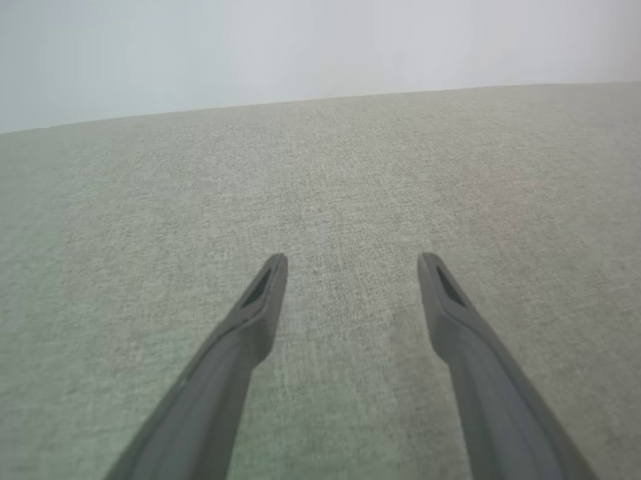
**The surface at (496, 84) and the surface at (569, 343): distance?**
approximately 56.3 cm

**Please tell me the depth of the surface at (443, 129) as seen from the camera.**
approximately 25.0 cm

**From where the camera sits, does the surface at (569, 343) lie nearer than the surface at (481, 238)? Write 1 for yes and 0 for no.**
1

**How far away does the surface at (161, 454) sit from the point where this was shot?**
approximately 5.4 cm

